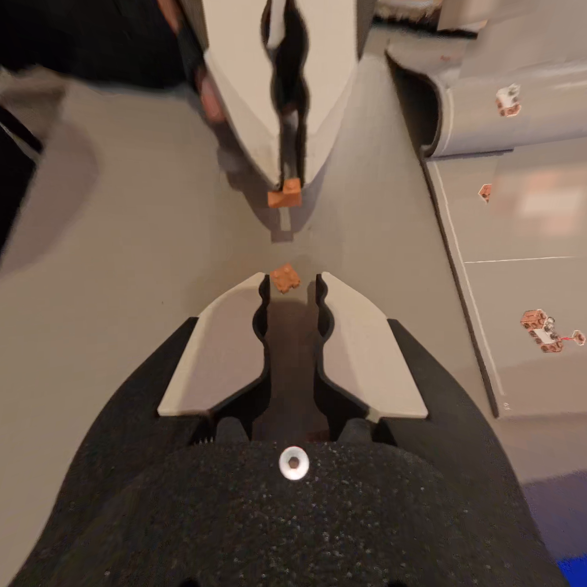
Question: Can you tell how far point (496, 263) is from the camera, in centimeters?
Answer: About 16.6 cm.

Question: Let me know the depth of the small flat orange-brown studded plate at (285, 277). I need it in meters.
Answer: The small flat orange-brown studded plate at (285, 277) sits about 0.167 m away.

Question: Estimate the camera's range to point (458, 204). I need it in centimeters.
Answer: Its depth is about 17.9 cm.

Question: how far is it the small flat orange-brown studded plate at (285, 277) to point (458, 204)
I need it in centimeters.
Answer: Looks like 13.8 cm.

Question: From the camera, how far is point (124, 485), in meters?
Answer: I'd estimate 0.049 m.

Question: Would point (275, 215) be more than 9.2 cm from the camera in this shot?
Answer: yes

